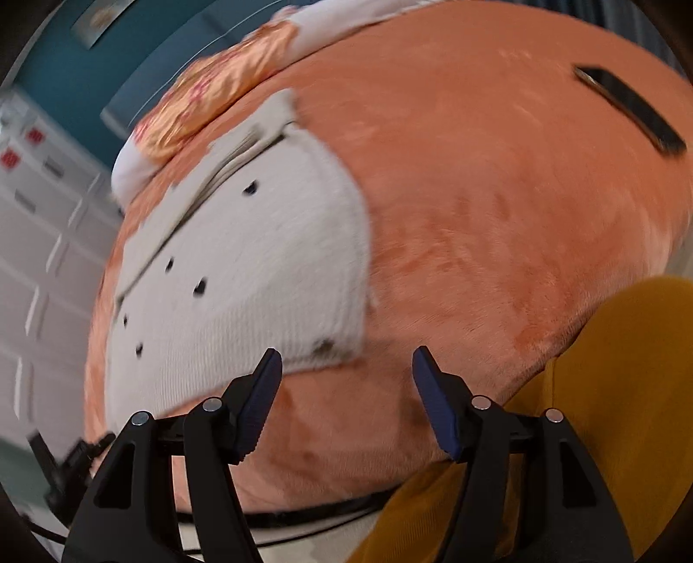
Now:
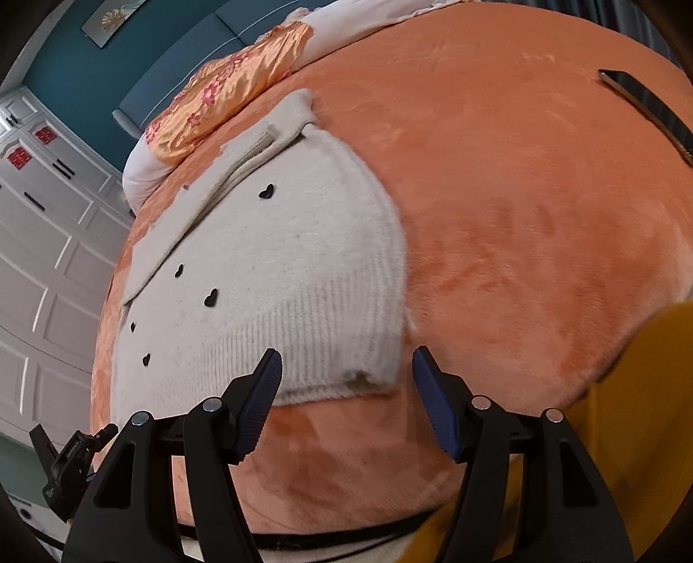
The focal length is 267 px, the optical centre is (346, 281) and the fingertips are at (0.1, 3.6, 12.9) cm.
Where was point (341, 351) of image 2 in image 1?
[313, 327]
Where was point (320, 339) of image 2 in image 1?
[294, 317]
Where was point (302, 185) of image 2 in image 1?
[282, 181]
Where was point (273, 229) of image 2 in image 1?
[256, 222]
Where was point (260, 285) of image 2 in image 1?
[244, 273]
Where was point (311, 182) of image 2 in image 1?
[291, 178]
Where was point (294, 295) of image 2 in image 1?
[273, 280]
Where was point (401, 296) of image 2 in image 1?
[364, 277]
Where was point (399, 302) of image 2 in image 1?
[362, 282]
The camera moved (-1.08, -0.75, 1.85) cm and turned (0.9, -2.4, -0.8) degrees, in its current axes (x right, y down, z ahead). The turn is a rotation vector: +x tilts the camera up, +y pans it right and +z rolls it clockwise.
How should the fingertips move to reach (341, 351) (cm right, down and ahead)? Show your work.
In image 1: (313, 327)
Lens distortion: small
Corrected for the turn = (313, 327) rotated by (-0.9, 2.4, 0.8) degrees = (324, 331)
Shift in y = 331 - 351 = -20 px
Pixels from centre = 331 - 281 = 50 px
Depth = (focal length * move down - pixels from centre * move ahead) / shift = (267 * (-0.75) - 50 * 1.85) / (-20) = (-200.25 - 92.5) / (-20) = -292.75 / (-20) = 14.6 cm
Right of the camera = (x - centre x) * depth / focal length = (341 - 346) * 14.6 / 267 = -0.3 cm
Down from the camera = (y - centre y) * depth / focal length = (351 - 281) * 14.6 / 267 = 3.8 cm
Offset = (right, down, depth) - fingertips = (-0.3, 3.8, 14.6) - (0.1, 3.6, 12.9) = (-0.4, 0.2, 1.7) cm
Would closing now pinch that exact spot? no
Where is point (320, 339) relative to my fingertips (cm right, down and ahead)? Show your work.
In image 1: (294, 317)
Lens distortion: small
Corrected for the turn = (294, 317) rotated by (-0.9, 2.4, 0.8) degrees = (305, 320)
Shift in y = 320 - 339 = -19 px
Pixels from centre = 320 - 281 = 39 px
Depth = (focal length * move down - pixels from centre * move ahead) / shift = (267 * (-0.75) - 39 * 1.85) / (-19) = (-200.25 - 72.15) / (-19) = -272.4 / (-19) = 14.3 cm
Right of the camera = (x - centre x) * depth / focal length = (320 - 346) * 14.3 / 267 = -1.4 cm
Down from the camera = (y - centre y) * depth / focal length = (339 - 281) * 14.3 / 267 = 3.1 cm
Offset = (right, down, depth) - fingertips = (-1.4, 3.1, 14.3) - (0.1, 3.6, 12.9) = (-1.5, -0.5, 1.4) cm
Would closing now pinch that exact spot? maybe
